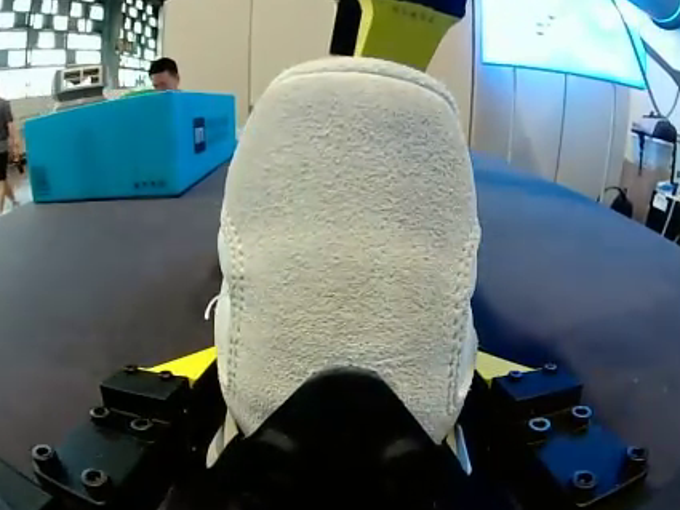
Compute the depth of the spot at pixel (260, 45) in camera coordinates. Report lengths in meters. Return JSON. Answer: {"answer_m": 2.026}
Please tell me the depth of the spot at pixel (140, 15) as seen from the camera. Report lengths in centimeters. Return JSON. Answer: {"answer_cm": 428.1}
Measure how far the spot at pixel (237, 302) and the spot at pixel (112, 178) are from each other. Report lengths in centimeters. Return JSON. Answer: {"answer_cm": 43.9}
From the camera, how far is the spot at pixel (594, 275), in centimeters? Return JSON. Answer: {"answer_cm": 22.7}
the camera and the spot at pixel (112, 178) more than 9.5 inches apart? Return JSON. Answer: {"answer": true}
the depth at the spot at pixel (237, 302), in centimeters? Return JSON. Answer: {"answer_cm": 8.1}
